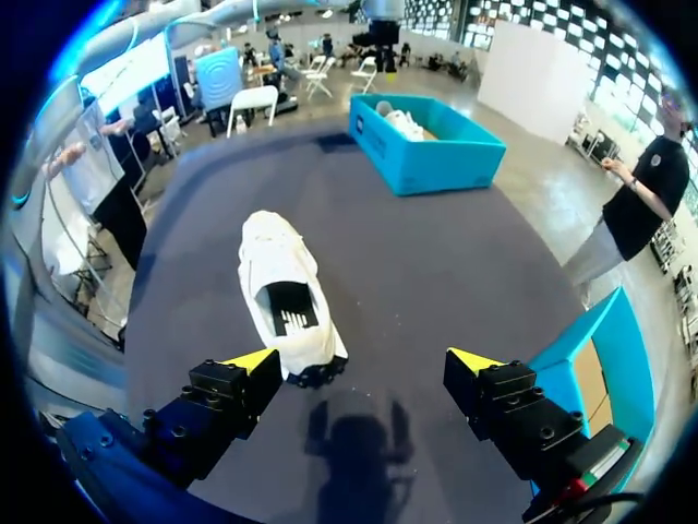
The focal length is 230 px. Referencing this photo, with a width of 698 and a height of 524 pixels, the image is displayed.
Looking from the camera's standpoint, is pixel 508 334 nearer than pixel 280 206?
Yes

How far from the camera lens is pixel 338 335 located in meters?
0.305

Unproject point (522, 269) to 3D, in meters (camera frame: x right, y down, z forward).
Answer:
(0.334, 0.002, 0.401)

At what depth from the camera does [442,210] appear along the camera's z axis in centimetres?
47.5

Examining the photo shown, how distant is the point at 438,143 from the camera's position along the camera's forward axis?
388 mm

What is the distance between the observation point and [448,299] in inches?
14.00

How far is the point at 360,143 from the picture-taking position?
0.596 m

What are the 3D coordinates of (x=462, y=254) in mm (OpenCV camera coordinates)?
(188, -25, 409)

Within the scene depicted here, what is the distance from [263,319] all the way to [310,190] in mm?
338

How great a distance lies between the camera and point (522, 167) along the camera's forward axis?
95.62 inches

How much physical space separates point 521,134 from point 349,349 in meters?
5.417

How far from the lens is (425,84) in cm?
421.6

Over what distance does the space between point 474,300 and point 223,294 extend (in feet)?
1.401

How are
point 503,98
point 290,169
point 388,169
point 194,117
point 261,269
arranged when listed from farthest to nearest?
point 503,98 > point 194,117 > point 290,169 > point 388,169 > point 261,269

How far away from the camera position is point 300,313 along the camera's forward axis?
28.9cm

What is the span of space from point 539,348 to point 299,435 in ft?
1.352

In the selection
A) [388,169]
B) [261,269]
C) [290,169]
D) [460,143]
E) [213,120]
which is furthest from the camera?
[213,120]

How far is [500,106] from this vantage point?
3.841 m

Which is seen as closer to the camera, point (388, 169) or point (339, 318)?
point (339, 318)

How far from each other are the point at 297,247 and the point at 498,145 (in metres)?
0.511

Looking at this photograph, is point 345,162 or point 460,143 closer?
point 460,143

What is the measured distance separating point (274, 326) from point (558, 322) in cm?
51.7

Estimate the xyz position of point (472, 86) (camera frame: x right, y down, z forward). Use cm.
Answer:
(301.7, -505.0, 436.2)
